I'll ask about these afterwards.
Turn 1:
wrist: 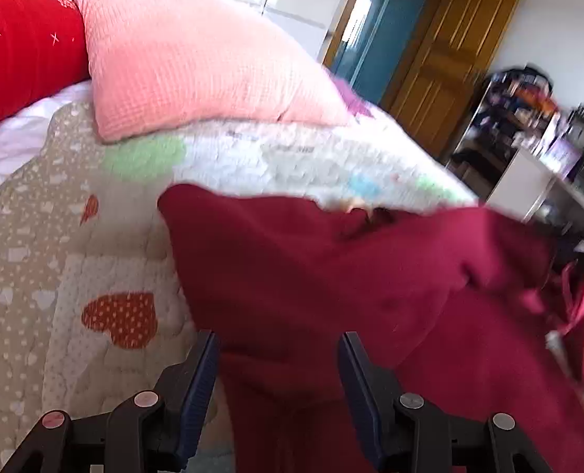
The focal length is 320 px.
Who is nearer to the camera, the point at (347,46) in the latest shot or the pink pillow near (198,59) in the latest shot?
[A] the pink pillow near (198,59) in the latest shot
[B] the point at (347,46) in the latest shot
[A] the pink pillow near (198,59) in the latest shot
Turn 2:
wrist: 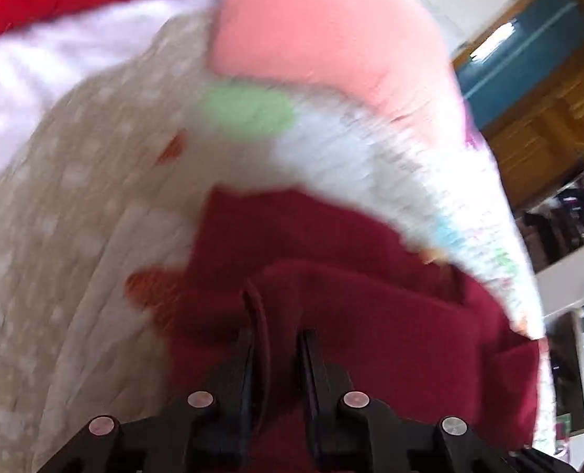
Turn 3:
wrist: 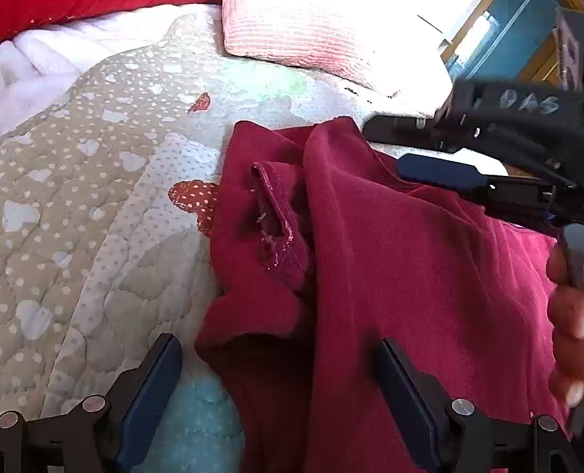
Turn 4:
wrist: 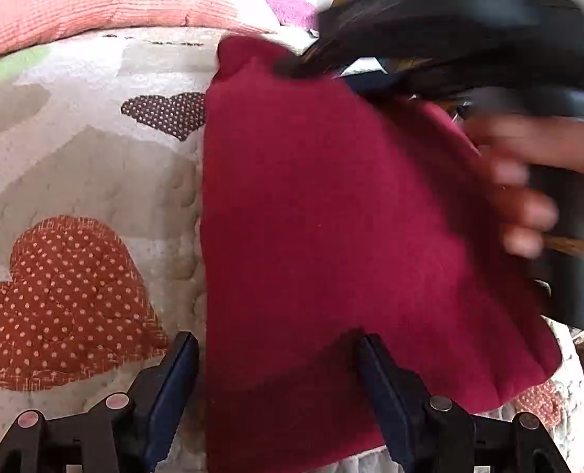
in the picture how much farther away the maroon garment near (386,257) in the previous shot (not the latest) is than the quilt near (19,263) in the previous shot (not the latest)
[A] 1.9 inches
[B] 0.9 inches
[A] 1.9 inches
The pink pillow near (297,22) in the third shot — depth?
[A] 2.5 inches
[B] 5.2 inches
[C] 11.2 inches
[C] 11.2 inches
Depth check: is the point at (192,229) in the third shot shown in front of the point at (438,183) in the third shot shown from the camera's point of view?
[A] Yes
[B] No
[A] Yes
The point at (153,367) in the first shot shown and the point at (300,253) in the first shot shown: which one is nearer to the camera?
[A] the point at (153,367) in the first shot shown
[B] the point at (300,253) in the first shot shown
[A] the point at (153,367) in the first shot shown
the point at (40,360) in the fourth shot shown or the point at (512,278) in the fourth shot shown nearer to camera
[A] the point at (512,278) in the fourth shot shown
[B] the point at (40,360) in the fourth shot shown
[B] the point at (40,360) in the fourth shot shown
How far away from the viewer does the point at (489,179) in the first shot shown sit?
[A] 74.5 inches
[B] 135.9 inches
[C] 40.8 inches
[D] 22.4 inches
[A] 74.5 inches
